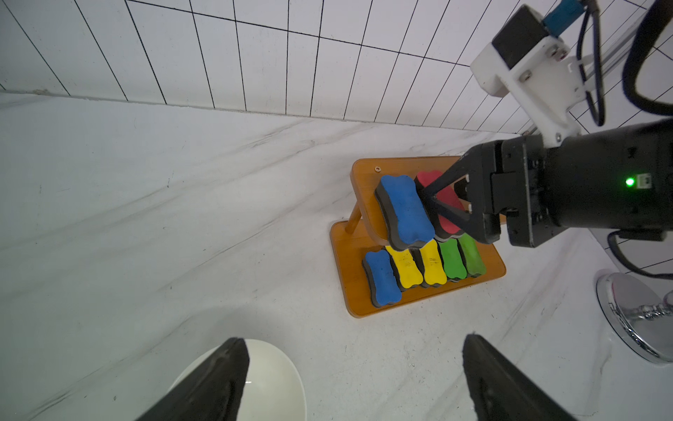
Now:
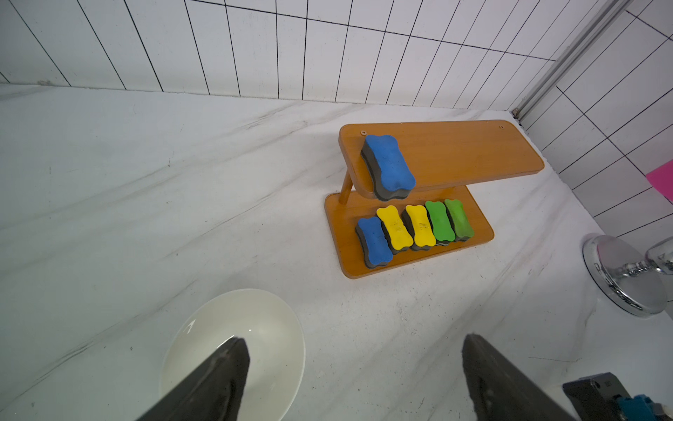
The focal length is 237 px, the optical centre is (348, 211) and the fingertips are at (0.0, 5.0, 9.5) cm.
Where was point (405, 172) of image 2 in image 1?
[422, 221]
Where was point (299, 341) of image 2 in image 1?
[299, 397]
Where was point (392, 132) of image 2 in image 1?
[408, 170]
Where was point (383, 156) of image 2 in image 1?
[399, 201]
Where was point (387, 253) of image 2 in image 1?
[396, 292]
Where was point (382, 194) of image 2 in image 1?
[398, 245]
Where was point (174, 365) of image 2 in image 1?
out of view
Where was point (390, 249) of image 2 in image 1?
[398, 287]
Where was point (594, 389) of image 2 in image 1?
out of view
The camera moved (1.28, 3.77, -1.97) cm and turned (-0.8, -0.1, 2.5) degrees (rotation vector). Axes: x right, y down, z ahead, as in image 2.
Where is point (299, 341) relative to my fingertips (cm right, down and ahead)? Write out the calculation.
Match in image 1: (299, 397)
Lens distortion: small
Corrected for the turn = (299, 397) rotated by (0.8, 0.1, -2.5) degrees = (308, 394)
Shift in y = 394 - 341 = 53 px
Pixels from centre = 394 - 211 = 183 px
Depth = (focal length · move down - pixels from centre · move ahead) / shift = (237 · 3.77 - 183 · (-1.97)) / 53 = (893.49 - (-360.51)) / 53 = 1254 / 53 = 23.7 cm
Right of the camera ≈ -4.9 cm
Down from the camera ≈ 12.3 cm
Offset = (right, down, depth) - fingertips = (-4.9, 12.3, 23.7) - (0.0, 5.0, 9.5) = (-4.9, 7.3, 14.2) cm
Between the fingers? no
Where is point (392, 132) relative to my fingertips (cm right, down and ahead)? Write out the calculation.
Match in image 1: (408, 170)
Lens distortion: small, but non-square pixels can throw off triangulation
Estimated depth ≈ 29.0 cm
Right of the camera ≈ 5.5 cm
Down from the camera ≈ -9.0 cm
Offset = (right, down, depth) - fingertips = (5.5, -9.0, 29.0) - (0.0, 5.0, 9.5) = (5.5, -14.0, 19.5) cm
Between the fingers? no
